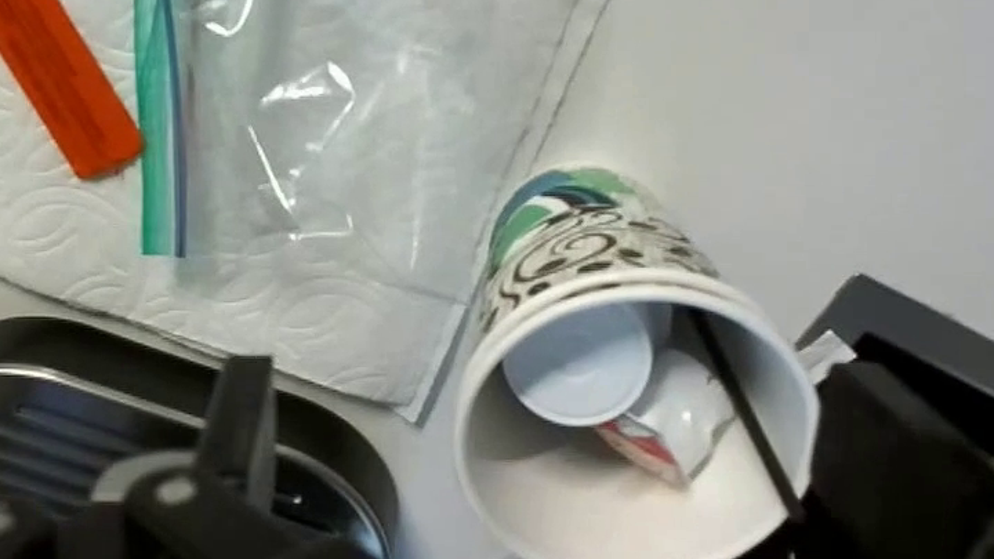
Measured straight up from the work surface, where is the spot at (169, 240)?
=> 2.0 cm
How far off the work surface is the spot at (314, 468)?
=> 3.6 cm
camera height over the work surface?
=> 32.6 cm
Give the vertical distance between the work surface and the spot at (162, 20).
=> 1.8 cm
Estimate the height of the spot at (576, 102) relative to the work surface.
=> 0.0 cm
